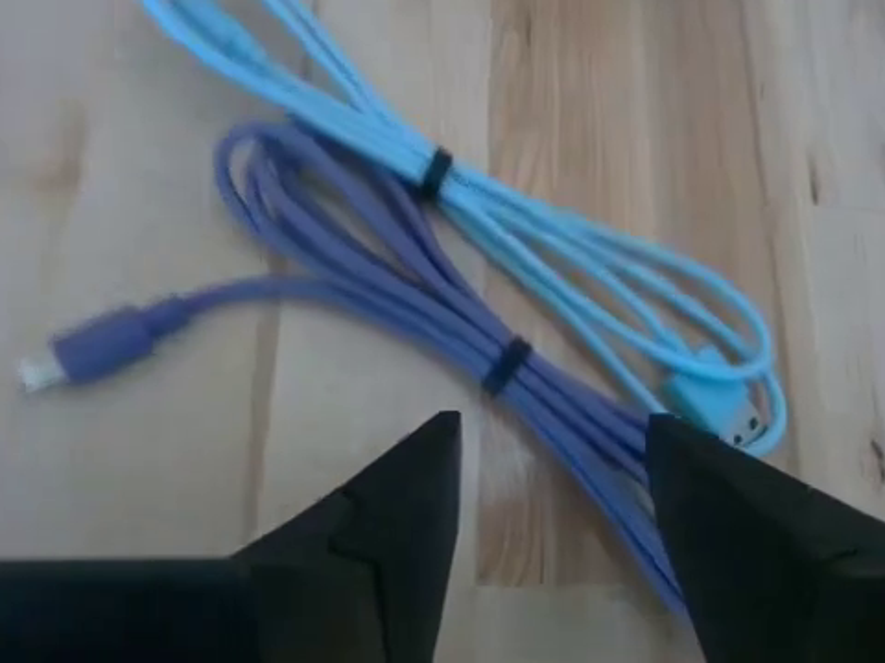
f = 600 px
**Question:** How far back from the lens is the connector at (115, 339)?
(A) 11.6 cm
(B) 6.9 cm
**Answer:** A

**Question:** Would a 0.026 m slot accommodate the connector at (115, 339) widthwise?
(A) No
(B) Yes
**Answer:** B

